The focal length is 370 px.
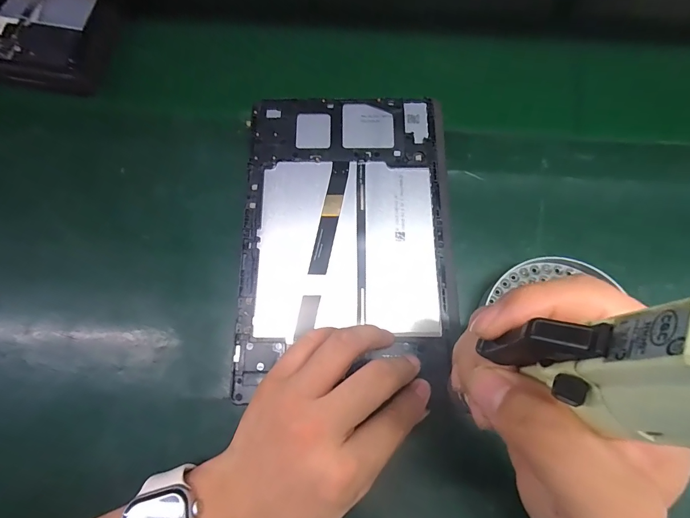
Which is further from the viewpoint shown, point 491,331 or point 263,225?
point 263,225

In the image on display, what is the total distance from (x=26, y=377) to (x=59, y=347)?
0.099 feet

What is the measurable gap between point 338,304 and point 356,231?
0.06 m

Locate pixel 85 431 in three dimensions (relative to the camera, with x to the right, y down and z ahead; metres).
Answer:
(-0.186, 0.123, 0.266)

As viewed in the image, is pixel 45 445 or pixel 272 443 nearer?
pixel 272 443

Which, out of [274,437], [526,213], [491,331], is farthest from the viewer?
[526,213]

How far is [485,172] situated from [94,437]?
368 mm

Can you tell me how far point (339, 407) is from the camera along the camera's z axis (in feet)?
0.63

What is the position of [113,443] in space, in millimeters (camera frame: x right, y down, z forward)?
(-165, 131, 265)

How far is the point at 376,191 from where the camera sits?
28.9 cm

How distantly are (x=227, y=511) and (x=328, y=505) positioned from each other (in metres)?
0.07

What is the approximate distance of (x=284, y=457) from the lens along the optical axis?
19.1cm

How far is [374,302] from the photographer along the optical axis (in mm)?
268

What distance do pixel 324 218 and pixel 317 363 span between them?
4.53 inches

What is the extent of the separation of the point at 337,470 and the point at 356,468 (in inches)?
0.40

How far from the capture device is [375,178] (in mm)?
292

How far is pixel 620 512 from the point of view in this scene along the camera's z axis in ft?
0.36

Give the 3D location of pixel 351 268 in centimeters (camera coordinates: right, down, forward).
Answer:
(0.5, 0.7, 27.4)

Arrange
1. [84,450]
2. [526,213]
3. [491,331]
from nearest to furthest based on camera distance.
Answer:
[491,331]
[84,450]
[526,213]

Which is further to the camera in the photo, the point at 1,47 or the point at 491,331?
the point at 1,47

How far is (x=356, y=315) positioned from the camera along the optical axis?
0.27 meters

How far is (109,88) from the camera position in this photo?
362 mm

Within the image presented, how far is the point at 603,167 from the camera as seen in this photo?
0.32 meters
